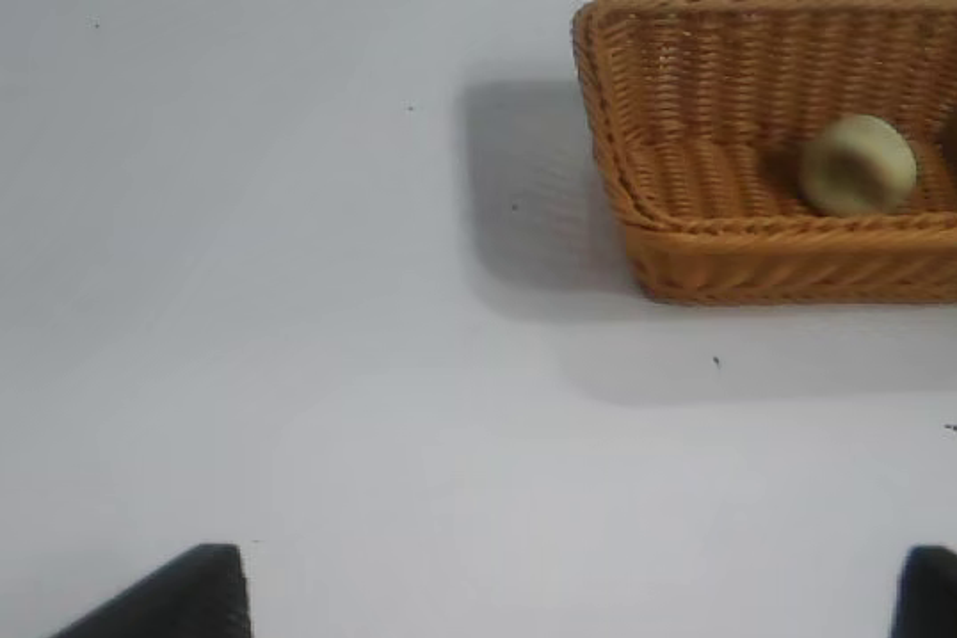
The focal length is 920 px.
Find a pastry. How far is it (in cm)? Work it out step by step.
Position in the image: (854, 164)
Edges: (799, 165), (916, 165)
Apparent size = 916 - 799 = 117 px
True size ≈ 5.8 cm
Depth = focal length · true size / apparent size = 920 · 5.8 / 117 = 45.6 cm
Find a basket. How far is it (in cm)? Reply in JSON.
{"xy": [801, 267], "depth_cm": 40.1}
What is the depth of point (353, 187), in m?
0.466
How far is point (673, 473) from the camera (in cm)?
38.7
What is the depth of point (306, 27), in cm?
53.9
